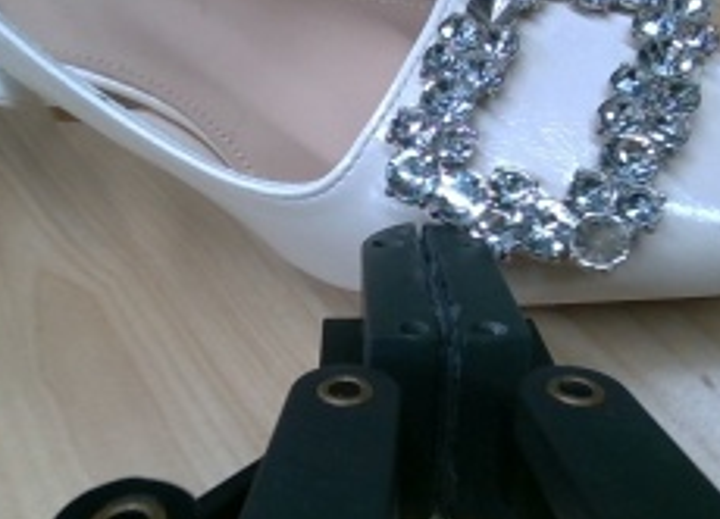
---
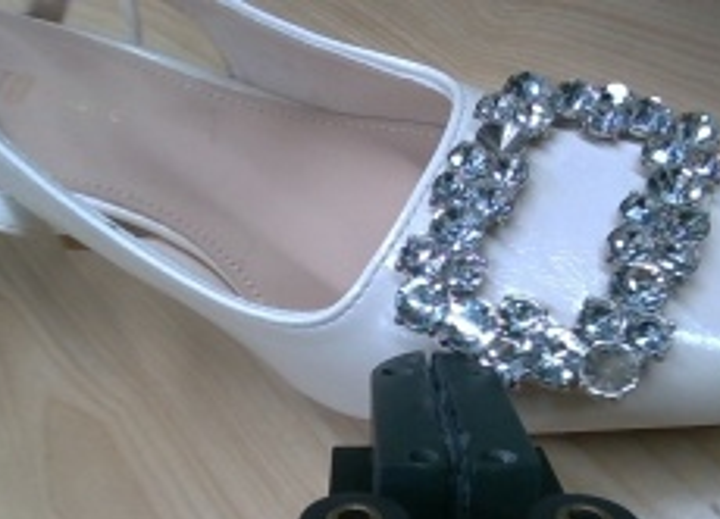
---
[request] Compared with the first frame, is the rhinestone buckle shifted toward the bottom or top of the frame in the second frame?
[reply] bottom
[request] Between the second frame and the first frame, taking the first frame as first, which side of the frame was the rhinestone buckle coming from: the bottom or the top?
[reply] the top
